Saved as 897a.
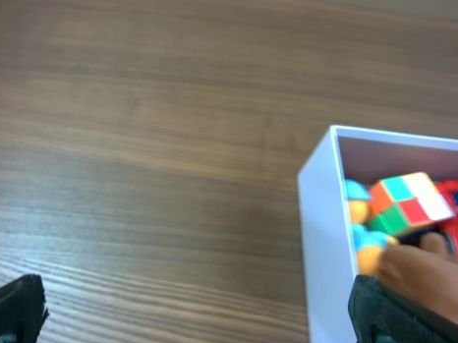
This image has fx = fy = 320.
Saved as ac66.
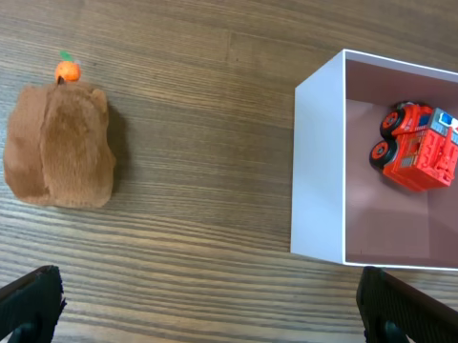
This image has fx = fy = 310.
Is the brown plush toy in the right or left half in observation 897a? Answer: right
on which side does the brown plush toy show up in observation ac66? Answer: left
